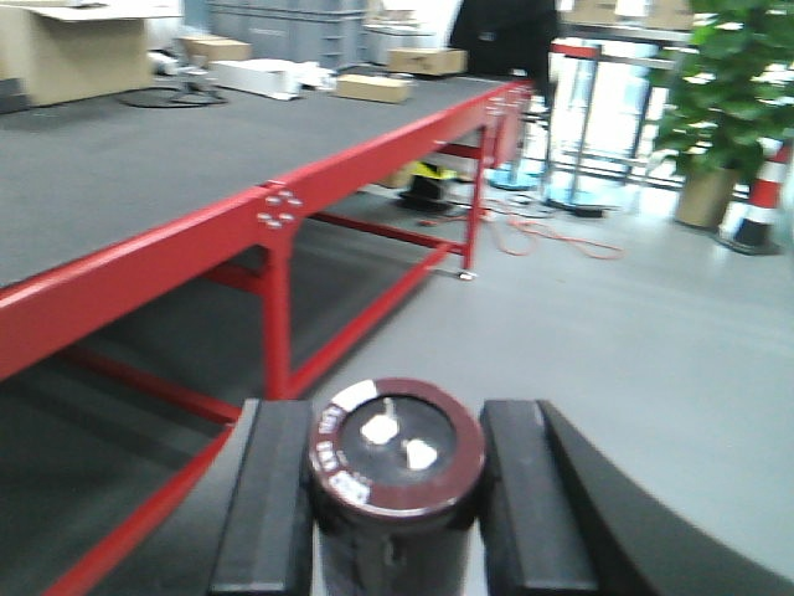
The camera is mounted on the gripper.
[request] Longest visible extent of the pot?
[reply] around 0.29 m
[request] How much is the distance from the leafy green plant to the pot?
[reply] around 0.51 m
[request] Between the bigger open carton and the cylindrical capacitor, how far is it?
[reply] around 1.97 m
